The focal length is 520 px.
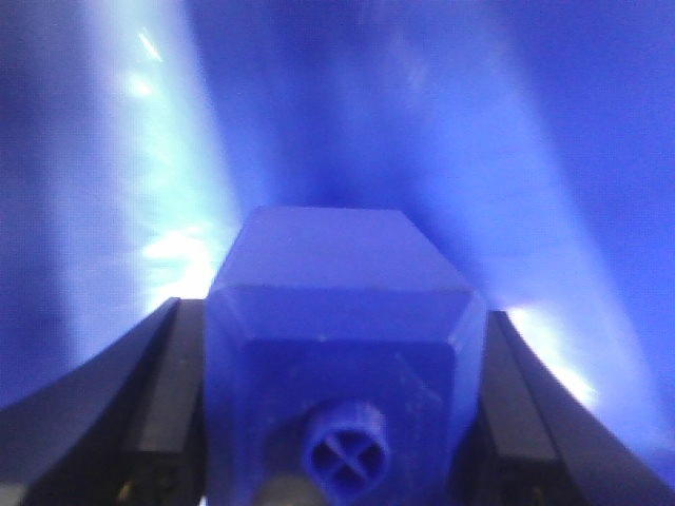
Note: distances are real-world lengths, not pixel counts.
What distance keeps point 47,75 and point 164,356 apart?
0.829 feet

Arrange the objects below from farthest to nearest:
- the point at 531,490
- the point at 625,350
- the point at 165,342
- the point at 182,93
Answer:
1. the point at 182,93
2. the point at 625,350
3. the point at 165,342
4. the point at 531,490

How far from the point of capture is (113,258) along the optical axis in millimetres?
264

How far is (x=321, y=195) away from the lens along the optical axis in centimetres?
27.8

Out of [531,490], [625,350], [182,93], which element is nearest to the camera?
[531,490]

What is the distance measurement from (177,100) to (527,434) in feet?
0.850

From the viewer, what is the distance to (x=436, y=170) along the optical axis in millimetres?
284

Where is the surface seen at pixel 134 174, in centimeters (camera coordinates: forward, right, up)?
(27.5, -10.0, 2.9)

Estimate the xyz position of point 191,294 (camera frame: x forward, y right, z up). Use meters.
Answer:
(0.262, -0.067, -0.032)

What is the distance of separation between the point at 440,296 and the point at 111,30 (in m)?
0.282

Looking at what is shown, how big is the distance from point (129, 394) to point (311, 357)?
2.8 centimetres

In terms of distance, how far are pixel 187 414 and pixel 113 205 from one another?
0.215m

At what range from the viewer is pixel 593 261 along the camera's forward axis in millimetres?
273

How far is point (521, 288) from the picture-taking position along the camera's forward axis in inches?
10.67

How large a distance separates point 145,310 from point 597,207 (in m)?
0.236

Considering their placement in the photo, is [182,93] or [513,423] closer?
[513,423]

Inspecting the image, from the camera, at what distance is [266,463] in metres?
0.080

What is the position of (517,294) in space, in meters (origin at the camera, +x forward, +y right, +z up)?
(0.270, 0.099, -0.033)

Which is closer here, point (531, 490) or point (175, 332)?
point (531, 490)

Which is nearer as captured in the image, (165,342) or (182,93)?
(165,342)

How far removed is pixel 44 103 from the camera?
0.283m

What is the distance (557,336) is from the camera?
26.6 centimetres

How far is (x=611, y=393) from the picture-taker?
0.854ft
